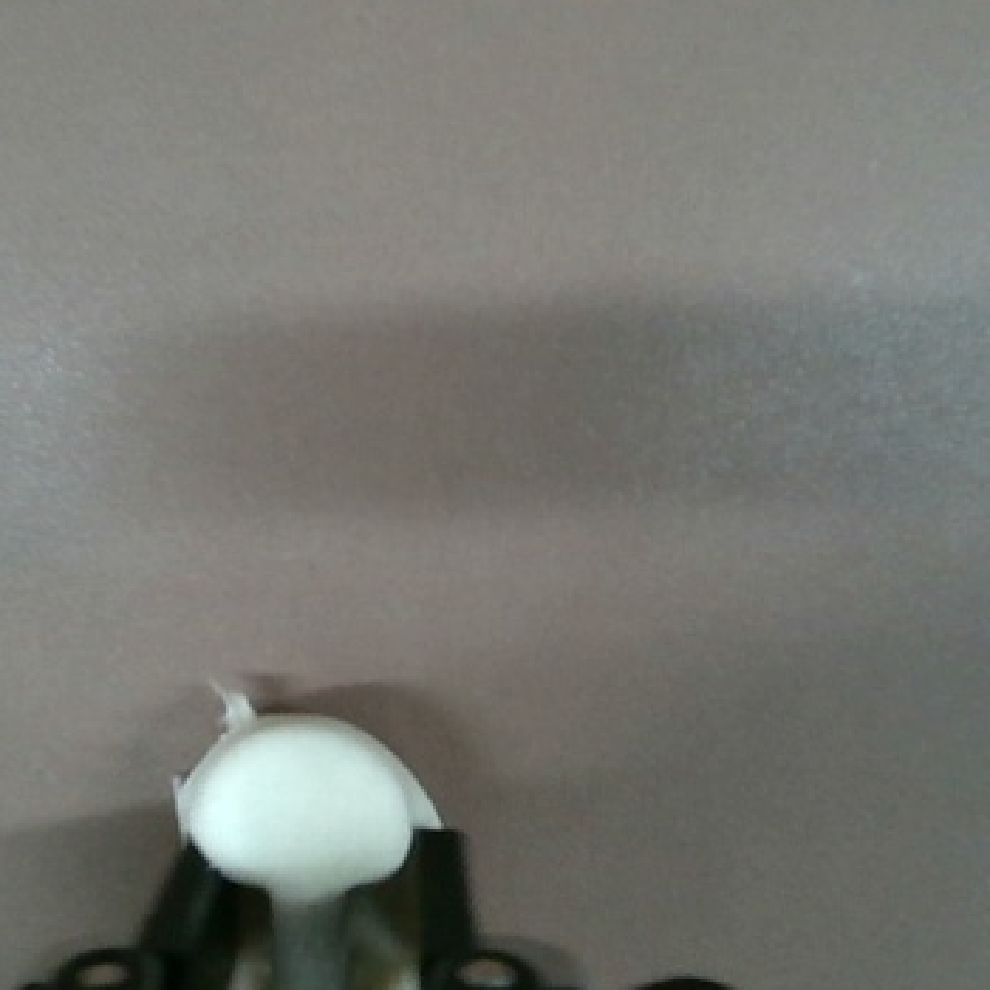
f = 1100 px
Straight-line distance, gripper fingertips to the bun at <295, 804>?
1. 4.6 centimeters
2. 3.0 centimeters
2

